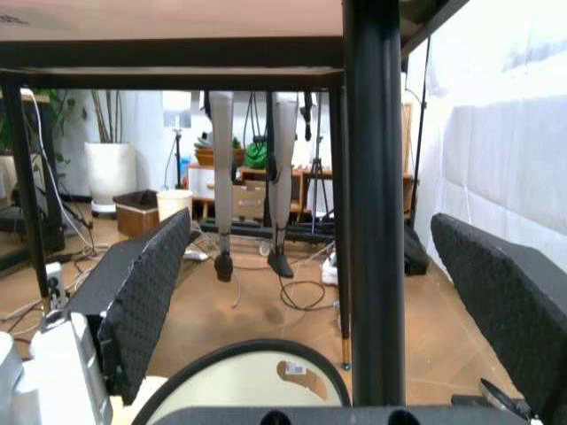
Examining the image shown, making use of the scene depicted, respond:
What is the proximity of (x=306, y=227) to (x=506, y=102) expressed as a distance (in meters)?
1.252

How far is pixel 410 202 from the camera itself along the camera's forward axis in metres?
2.098

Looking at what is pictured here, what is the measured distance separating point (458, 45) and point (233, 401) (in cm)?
168.2

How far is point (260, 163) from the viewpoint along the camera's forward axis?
231.4 cm

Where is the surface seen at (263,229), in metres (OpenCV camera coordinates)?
(-0.123, 0.085, 1.996)

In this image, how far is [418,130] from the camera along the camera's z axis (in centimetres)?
203.0

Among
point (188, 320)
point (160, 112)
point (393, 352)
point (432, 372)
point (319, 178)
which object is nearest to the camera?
point (393, 352)

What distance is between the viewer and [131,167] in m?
2.588

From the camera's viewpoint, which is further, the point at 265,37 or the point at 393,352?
the point at 265,37

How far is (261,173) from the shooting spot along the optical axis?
229.8 centimetres

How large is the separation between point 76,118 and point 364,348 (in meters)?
3.434

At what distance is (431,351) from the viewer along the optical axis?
113.2 centimetres

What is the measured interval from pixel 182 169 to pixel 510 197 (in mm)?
2404

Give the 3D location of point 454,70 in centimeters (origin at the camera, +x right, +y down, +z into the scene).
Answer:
(92.2, -56.9, 151.3)

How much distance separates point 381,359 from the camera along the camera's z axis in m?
0.244

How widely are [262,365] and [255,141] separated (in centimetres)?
201.6

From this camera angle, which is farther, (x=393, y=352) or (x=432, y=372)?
(x=432, y=372)

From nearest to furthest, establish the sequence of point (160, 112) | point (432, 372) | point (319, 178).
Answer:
point (432, 372)
point (319, 178)
point (160, 112)

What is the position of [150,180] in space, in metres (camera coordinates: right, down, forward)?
(-1.306, -0.248, 2.849)

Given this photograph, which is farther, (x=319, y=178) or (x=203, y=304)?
(x=319, y=178)

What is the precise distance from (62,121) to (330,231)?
2.731 meters

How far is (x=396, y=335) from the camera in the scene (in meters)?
0.251

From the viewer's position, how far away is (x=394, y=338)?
250 mm
